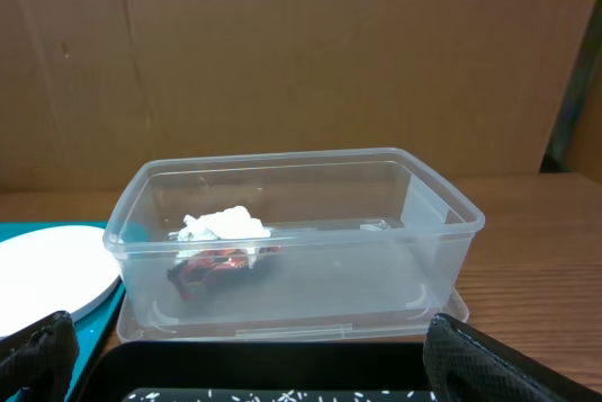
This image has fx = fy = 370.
- How far would my fingertips travel in a straight line to get to the pale round plate @ x=45, y=273? No need to be exact.
- 39 centimetres
